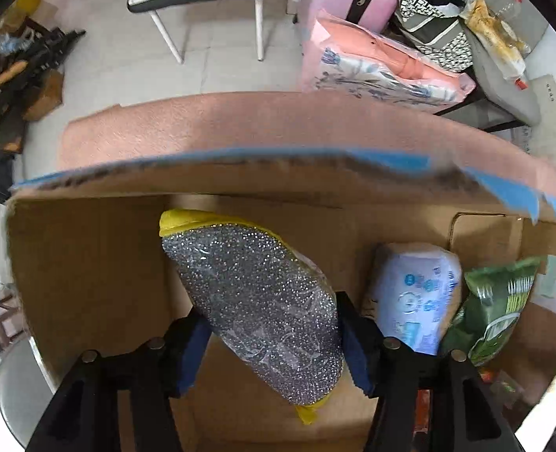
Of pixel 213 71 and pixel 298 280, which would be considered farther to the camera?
pixel 213 71

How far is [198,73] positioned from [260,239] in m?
1.002

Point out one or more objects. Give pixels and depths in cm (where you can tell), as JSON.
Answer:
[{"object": "cardboard box", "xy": [85, 263], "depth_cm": 7.2}, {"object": "pink table cover", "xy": [230, 122]}]

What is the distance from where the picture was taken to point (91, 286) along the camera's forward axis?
0.243 feet

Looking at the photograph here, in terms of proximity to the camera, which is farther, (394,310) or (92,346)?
(394,310)

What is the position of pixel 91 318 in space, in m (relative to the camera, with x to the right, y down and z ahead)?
(-0.077, 0.037, 0.072)

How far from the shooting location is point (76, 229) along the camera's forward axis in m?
0.065

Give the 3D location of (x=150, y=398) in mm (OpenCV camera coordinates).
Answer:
(-34, 46, 45)

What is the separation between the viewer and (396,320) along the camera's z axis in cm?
11.8

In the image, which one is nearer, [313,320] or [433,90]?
[313,320]

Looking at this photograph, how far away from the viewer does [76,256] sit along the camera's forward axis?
0.217 ft

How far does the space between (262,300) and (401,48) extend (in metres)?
0.756

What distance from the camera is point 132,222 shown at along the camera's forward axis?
10.4cm

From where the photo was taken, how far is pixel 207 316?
0.091 m

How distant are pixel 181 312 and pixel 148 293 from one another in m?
0.037

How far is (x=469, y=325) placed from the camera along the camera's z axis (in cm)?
13.2

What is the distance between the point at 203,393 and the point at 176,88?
102.1cm

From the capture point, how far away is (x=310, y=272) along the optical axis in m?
0.095
